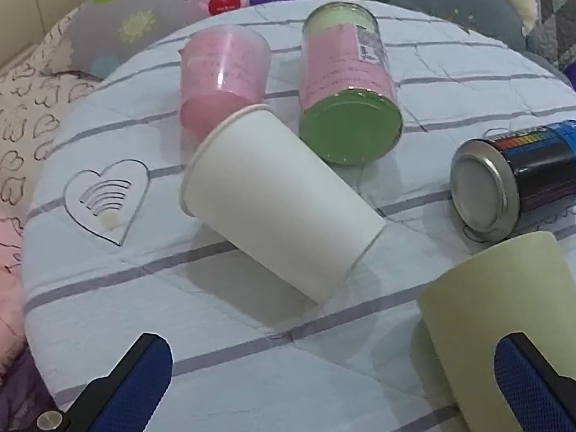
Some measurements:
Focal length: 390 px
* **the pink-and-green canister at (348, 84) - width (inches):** 2.4
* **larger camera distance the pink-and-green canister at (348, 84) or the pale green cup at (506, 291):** pink-and-green canister
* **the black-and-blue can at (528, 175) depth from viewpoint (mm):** 202
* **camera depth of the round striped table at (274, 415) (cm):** 16.6
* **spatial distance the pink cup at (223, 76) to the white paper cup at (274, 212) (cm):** 11.0
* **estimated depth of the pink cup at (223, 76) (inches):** 8.9
